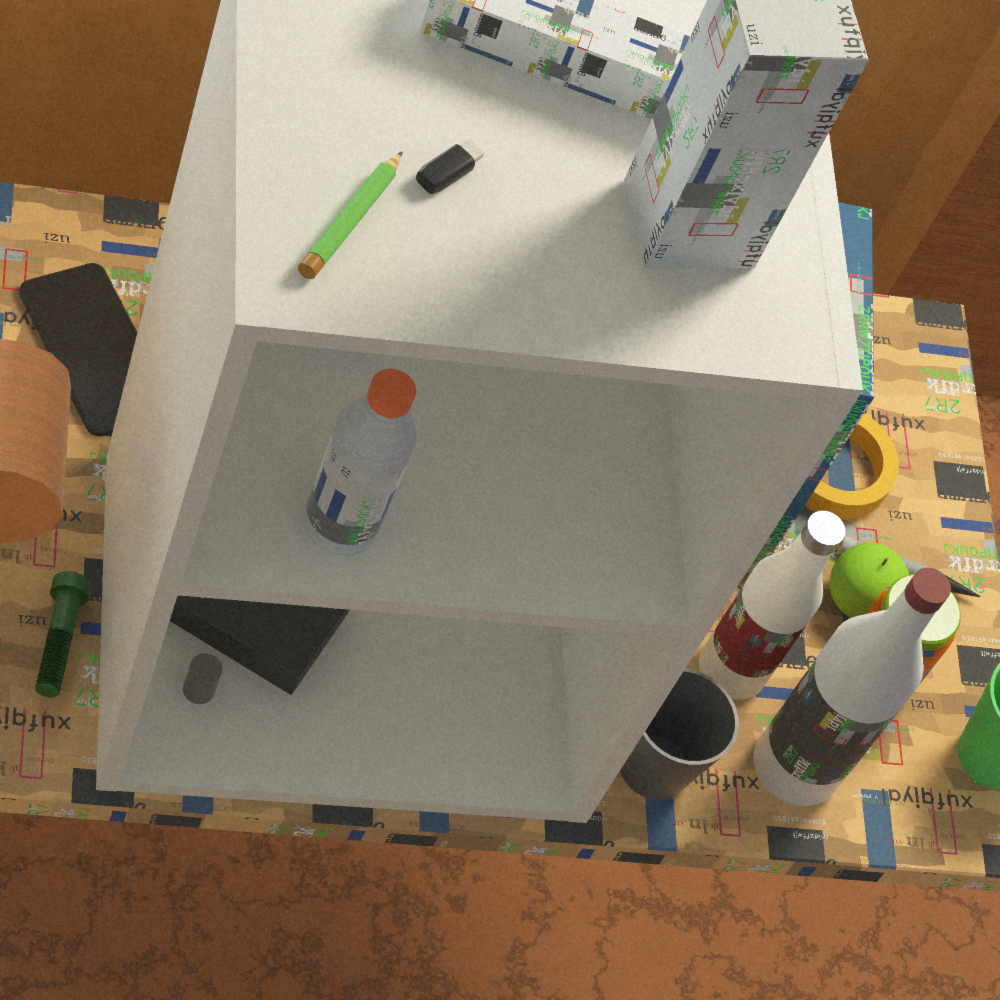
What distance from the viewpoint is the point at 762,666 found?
2339 mm

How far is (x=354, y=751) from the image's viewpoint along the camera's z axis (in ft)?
7.40

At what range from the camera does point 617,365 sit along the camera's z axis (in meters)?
1.74

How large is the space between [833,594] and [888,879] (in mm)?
246

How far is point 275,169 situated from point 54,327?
0.70m

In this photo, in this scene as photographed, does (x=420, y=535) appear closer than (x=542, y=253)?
No

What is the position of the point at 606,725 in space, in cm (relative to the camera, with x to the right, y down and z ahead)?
(8.2, 17.3, 220.6)

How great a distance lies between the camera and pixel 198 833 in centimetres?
313.8

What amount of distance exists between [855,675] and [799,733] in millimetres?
106

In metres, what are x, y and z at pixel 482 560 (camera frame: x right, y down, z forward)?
(-0.012, 0.042, 2.009)

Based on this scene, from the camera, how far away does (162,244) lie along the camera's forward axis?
6.879 feet

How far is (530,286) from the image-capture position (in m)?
1.75

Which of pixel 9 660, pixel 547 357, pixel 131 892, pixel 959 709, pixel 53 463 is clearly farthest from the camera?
pixel 131 892

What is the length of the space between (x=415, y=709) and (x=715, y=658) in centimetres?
25.7

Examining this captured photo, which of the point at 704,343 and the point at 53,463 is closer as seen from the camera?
the point at 704,343

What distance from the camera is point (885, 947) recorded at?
10.745 ft

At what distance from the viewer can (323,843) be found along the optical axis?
10.397ft
